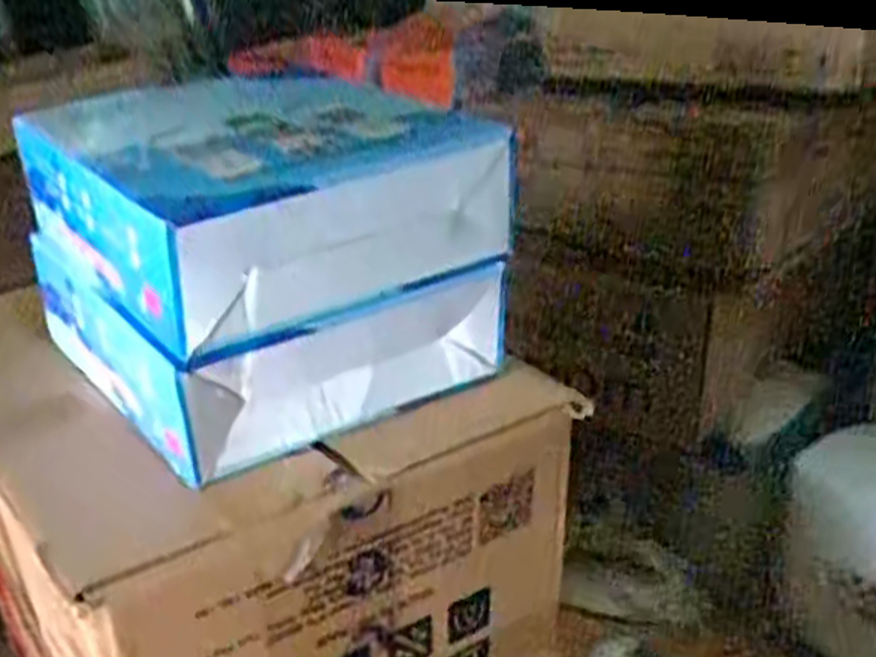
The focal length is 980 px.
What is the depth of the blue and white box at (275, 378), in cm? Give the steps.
Endpoints: (46, 326), (504, 353)
Actual size ≈ 31.5 cm
Size in the image = sqrt((504 - 46)^2 + (353 - 326)^2) = 459 px
Distance from the camera = focal length * actual size / size in the image = 980 * 31.5 / 459 = 67.3 cm
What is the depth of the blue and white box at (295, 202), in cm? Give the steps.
Endpoints: (59, 243), (511, 130)
Actual size ≈ 30.9 cm
Size in the image = sqrt((511 - 59)^2 + (243 - 130)^2) = 466 px
Distance from the camera = focal length * actual size / size in the image = 980 * 30.9 / 466 = 65.0 cm
